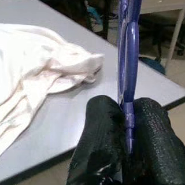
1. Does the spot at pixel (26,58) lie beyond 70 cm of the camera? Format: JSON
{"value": false}
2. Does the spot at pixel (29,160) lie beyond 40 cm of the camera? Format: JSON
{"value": false}
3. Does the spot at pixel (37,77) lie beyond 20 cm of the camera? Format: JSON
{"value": true}
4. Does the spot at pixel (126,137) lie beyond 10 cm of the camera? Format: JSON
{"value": false}
